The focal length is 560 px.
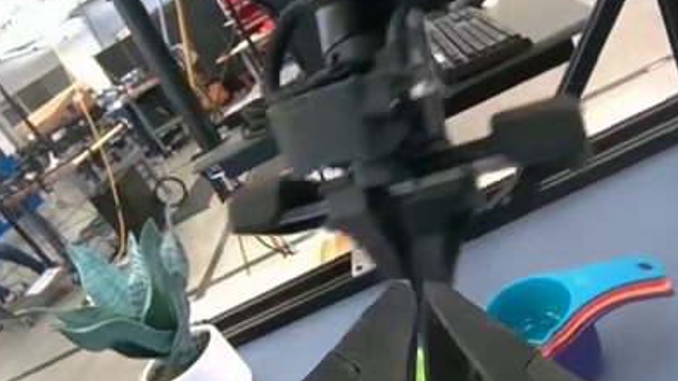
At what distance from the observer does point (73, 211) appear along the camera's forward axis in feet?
14.840

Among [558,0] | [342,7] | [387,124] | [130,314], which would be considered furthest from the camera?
[558,0]

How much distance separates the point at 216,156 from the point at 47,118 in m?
3.973

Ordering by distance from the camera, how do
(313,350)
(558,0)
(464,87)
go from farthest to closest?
1. (558,0)
2. (464,87)
3. (313,350)

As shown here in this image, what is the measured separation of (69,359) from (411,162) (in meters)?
3.595

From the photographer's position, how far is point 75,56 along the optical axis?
4585 mm

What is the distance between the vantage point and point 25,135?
4411 mm

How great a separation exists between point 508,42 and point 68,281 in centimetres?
434.3

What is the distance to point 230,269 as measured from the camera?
10.749ft

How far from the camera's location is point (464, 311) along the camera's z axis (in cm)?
8.8

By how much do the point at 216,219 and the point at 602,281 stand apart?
3957 millimetres

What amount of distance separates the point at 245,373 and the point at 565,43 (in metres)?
0.722

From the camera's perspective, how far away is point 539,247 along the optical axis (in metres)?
0.565

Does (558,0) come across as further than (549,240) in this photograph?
Yes

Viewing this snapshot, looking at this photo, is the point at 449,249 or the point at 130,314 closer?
the point at 449,249

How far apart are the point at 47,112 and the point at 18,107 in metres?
0.209

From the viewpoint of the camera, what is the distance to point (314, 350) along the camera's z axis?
0.617 meters

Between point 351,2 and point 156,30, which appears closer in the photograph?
point 351,2

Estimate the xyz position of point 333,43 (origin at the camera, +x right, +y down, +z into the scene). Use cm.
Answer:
(-0.2, -7.0, 27.0)

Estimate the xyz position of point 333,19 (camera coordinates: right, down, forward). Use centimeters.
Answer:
(-0.2, -8.0, 26.5)

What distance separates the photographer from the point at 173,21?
1.101 meters

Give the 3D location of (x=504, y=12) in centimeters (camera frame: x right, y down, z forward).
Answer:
(34.8, -37.2, 116.4)

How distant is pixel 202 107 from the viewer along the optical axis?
3.573 feet
